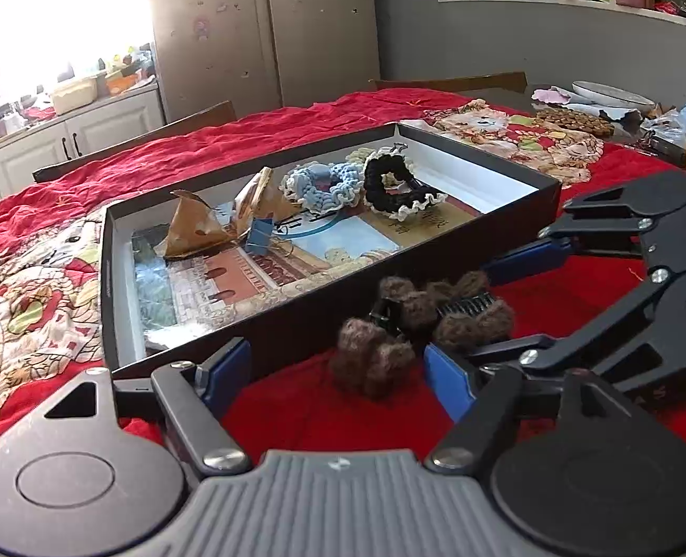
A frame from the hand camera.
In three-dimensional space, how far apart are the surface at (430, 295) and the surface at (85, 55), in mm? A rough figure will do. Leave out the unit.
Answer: 2236
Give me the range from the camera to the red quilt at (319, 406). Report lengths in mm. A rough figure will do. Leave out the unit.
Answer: 178
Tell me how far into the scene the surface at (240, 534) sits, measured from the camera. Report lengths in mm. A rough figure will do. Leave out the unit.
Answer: 45
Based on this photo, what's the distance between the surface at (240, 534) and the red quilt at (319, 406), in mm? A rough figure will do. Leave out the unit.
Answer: 135
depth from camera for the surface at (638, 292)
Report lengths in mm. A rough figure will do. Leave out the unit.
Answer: 121
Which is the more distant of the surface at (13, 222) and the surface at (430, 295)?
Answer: surface at (13, 222)
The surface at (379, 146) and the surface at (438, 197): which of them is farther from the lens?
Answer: surface at (379, 146)
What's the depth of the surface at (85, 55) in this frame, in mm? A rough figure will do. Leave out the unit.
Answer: 1479
